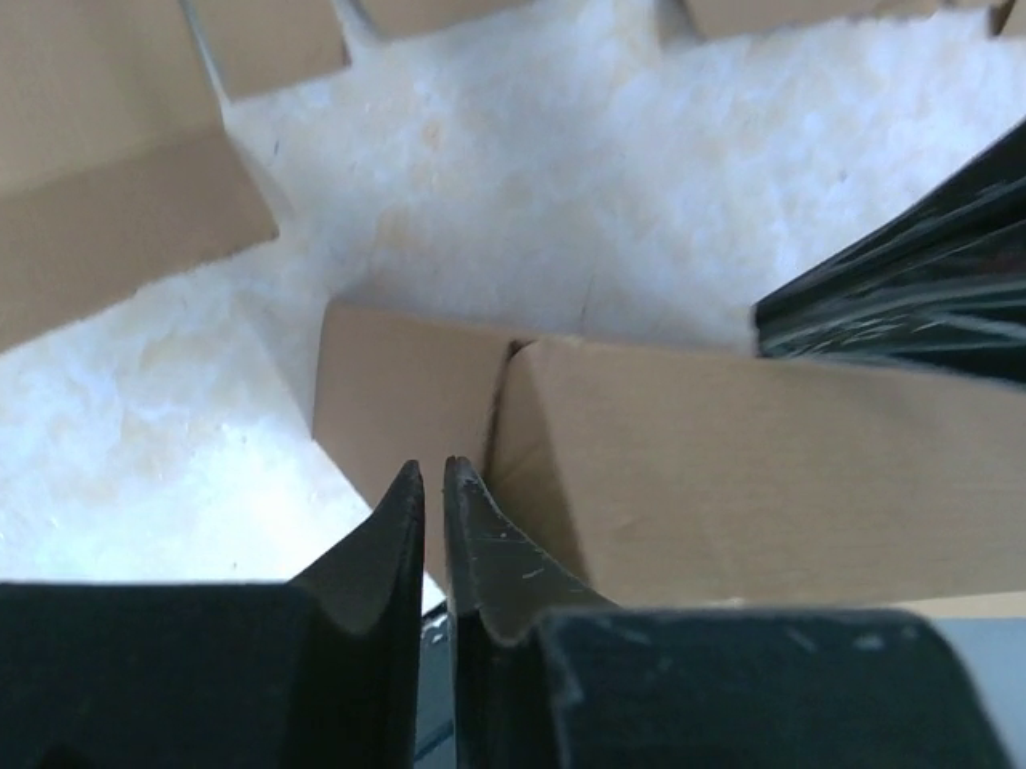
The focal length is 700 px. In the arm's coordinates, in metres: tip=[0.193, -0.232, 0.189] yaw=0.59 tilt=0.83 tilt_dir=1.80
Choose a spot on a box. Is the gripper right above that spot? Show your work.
Box: pixel (722, 479)
Where the gripper would land: (296, 388)
Error right in the picture: about 0.051 m
Error up in the picture: about 0.001 m
Picture right, in the arm's axes = (cos(yaw), sin(yaw)) = (cos(0.59), sin(0.59)) = (0.831, 0.556)
Picture up, in the arm's axes = (-sin(yaw), cos(yaw)) = (-0.556, 0.831)
Move = error right * picture right + error up * picture up = 0.051 * (0.831, 0.556) + 0.001 * (-0.556, 0.831) = (0.042, 0.029) m
New position = tip + move = (0.193, -0.232) + (0.042, 0.029) = (0.235, -0.203) m
Distance to move = sqrt(0.042^2 + 0.029^2) = 0.051 m
Lined up (within 0.02 m)? 0.051 >= 0.02, so no
